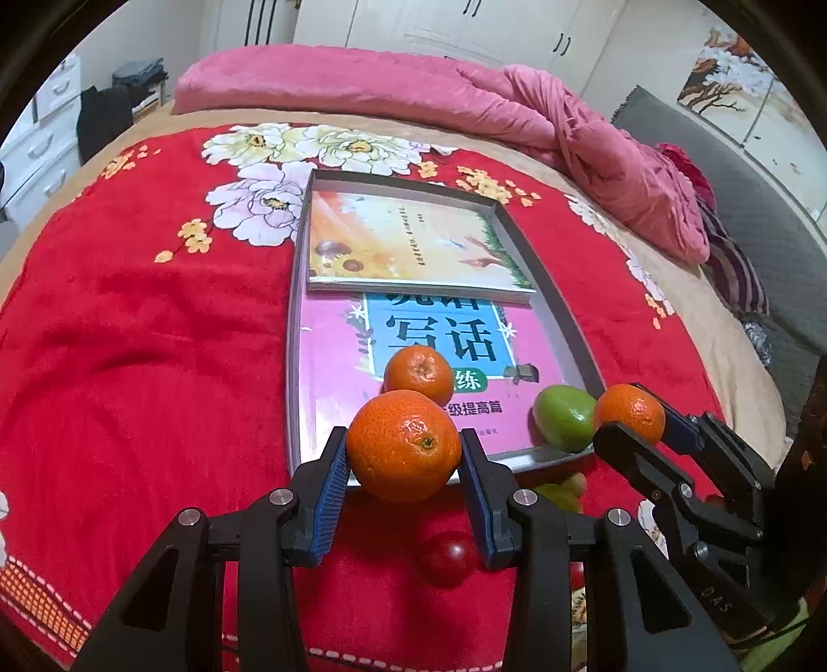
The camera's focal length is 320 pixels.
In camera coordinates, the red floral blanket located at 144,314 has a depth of 17.5 centimetres.
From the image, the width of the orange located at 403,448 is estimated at 3.7 centimetres.
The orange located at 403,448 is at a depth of 9.4 centimetres.
